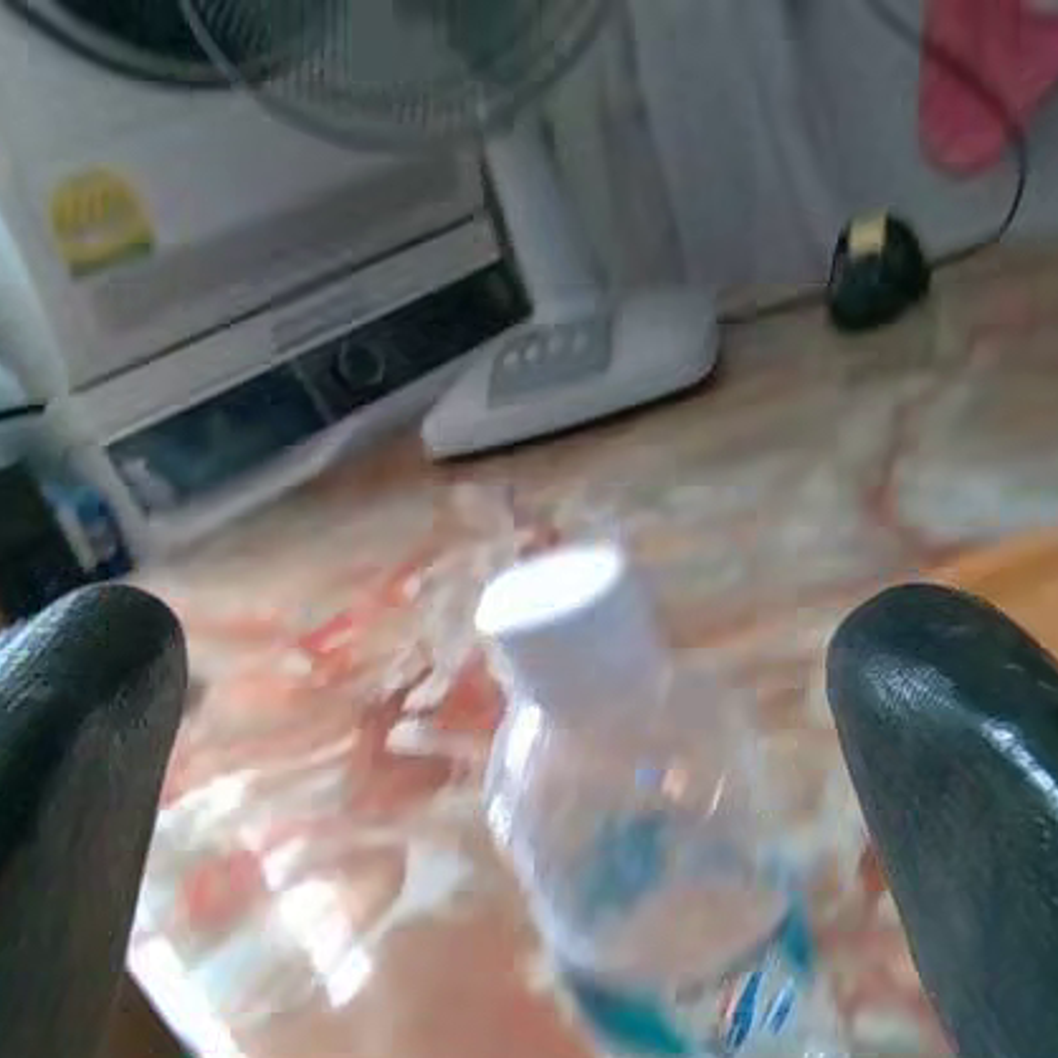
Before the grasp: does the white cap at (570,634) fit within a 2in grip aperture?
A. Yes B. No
A
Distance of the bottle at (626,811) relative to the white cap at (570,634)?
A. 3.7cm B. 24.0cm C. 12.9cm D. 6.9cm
A
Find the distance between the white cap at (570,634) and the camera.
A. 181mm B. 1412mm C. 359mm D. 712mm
A
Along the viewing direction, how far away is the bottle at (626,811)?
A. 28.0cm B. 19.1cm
B
